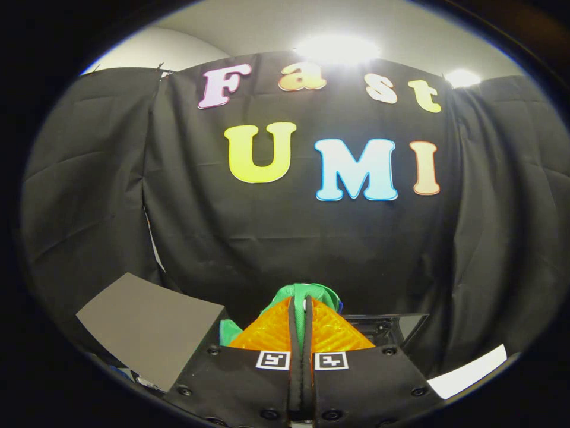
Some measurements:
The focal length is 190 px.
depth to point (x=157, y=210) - 85.9cm
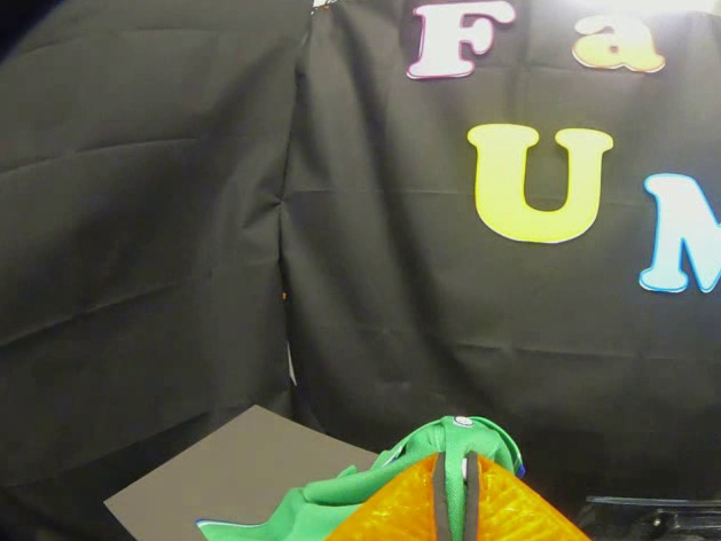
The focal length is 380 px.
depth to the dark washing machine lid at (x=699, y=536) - 17.2cm
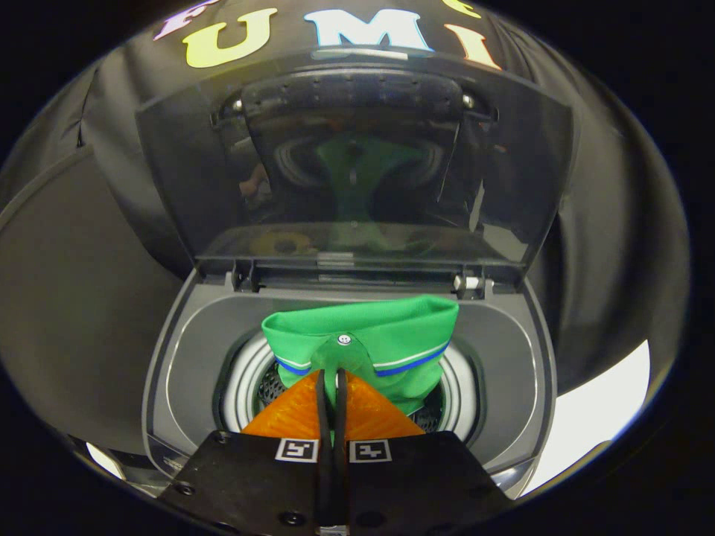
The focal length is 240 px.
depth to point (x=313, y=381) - 12.0cm
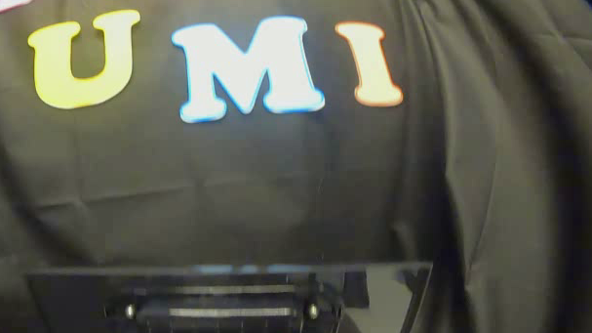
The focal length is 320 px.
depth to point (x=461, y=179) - 77.0cm
